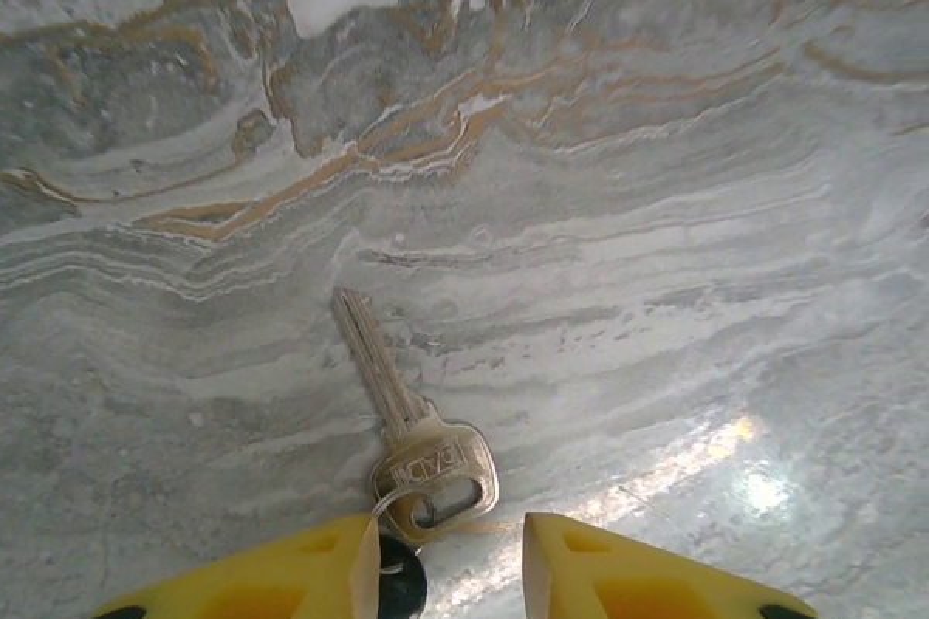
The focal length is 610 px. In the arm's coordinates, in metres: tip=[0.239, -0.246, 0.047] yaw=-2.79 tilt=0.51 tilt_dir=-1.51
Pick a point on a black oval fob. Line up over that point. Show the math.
Black oval fob: pixel (404, 576)
Where the gripper would land: (425, 499)
Error right in the picture ≈ -0.004 m
Error up in the picture ≈ -0.014 m
Picture right, in the arm's axes = (cos(yaw), sin(yaw)) = (cos(-2.79), sin(-2.79)) = (-0.939, -0.344)
Picture up, in the arm's axes = (-sin(yaw), cos(yaw)) = (0.344, -0.939)
Move = error right × picture right + error up × picture up = -0.004 × (-0.939, -0.344) + (-0.014) × (0.344, -0.939) = (-0.001, 0.015) m
Target = tip + move = (0.239, -0.246) + (-0.001, 0.015) = (0.238, -0.231) m
Distance to move = √((-0.001)² + 0.015²) = 0.015 m
Already lined up (within 0.02 m)? 0.015 < 0.02, so yes
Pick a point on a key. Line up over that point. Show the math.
Key: pixel (435, 455)
Where the gripper would land: (425, 499)
Error right in the picture ≈ 0.002 m
Error up in the picture ≈ 0.009 m
Picture right, in the arm's axes = (cos(yaw), sin(yaw)) = (cos(-2.79), sin(-2.79)) = (-0.939, -0.344)
Picture up, in the arm's axes = (-sin(yaw), cos(yaw)) = (0.344, -0.939)
Move = error right × picture right + error up × picture up = 0.002 × (-0.939, -0.344) + 0.009 × (0.344, -0.939) = (0.001, -0.009) m
Target = tip + move = (0.239, -0.246) + (0.001, -0.009) = (0.240, -0.255) m
Distance to move = √(0.001² + (-0.009)²) = 0.009 m
Already lined up (within 0.02 m)? 0.009 < 0.02, so yes
